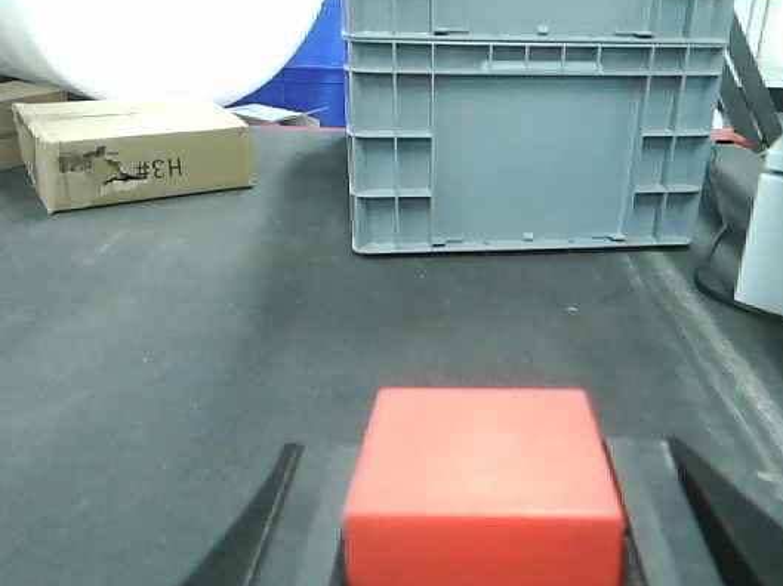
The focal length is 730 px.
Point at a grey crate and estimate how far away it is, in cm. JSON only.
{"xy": [526, 108], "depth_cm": 76.4}
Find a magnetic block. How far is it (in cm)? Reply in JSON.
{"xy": [484, 529], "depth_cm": 8.8}
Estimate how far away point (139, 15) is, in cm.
110.4
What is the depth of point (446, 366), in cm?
60.6
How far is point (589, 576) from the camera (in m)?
0.096
